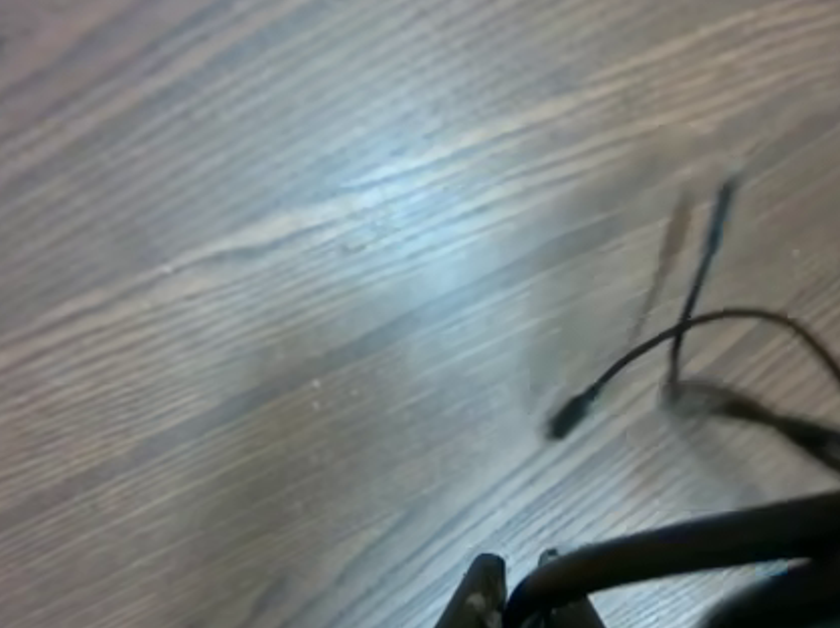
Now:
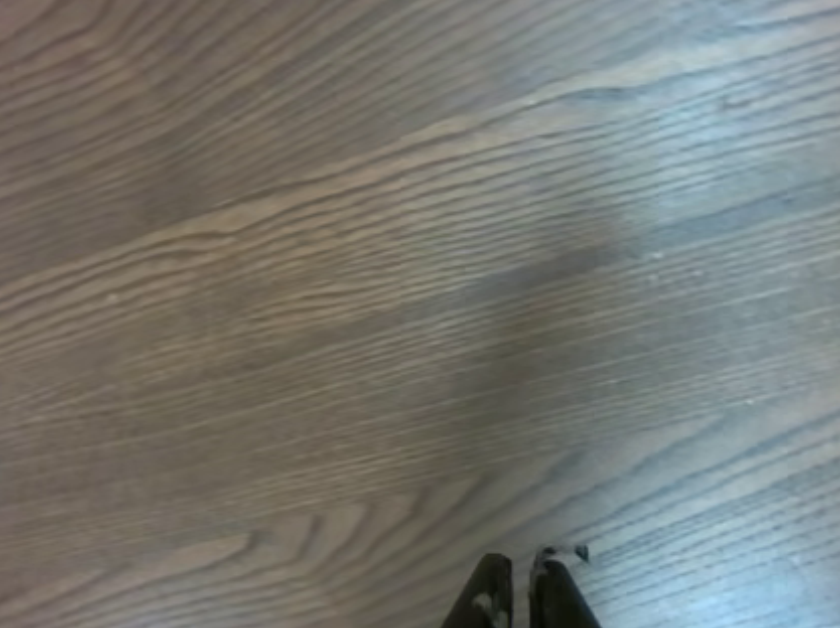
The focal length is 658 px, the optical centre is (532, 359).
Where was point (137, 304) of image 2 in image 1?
out of view
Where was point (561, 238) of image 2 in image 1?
[221, 385]
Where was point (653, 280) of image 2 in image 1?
[316, 406]
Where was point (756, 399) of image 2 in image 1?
[430, 488]
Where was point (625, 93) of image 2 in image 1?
[255, 251]
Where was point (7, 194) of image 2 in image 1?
out of view
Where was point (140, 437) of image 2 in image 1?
out of view
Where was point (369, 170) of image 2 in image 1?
[3, 354]
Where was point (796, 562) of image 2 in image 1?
hidden
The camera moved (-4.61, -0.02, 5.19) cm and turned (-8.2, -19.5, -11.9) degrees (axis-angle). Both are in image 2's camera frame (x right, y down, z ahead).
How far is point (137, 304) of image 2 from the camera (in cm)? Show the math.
Match in image 1: out of view, so can't triangulate
Estimated depth ≈ 33.2 cm
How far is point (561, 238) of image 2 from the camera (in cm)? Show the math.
Match in image 1: (221, 385)
Lens distortion: small
Corrected for the turn = (221, 385) rotated by (8.2, 19.5, 11.9) degrees = (473, 255)
Shift in x = 473 − 561 = -88 px
Pixels from centre = 473 − 532 = -59 px
Depth = (focal length × move right − pixels from centre × move ahead) / shift = (658 × (-4.61) − (-59) × 5.19) / (-88) = (-3033.38 − (-306.21)) / (-88) = -2727.17 / (-88) = 31.0 cm
